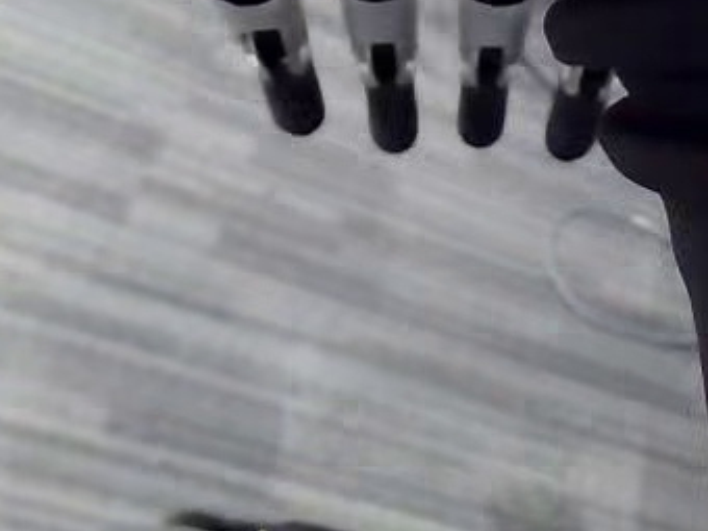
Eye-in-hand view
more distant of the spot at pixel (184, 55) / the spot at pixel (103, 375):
the spot at pixel (184, 55)
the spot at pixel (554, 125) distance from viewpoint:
15.6 cm
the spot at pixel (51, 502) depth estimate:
55.3 cm
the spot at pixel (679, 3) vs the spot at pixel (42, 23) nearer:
the spot at pixel (679, 3)
